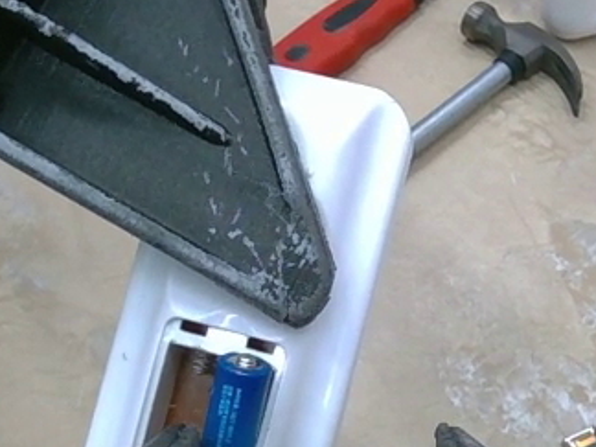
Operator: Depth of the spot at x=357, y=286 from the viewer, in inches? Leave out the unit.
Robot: 6.1
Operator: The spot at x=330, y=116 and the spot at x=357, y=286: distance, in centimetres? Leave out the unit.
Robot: 3.3
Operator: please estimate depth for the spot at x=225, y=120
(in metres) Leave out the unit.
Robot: 0.150
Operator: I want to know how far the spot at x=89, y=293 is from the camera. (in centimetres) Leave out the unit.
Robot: 37.8
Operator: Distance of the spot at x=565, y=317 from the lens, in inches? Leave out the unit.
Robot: 13.0
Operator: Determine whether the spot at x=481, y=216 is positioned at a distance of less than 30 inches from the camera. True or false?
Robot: true
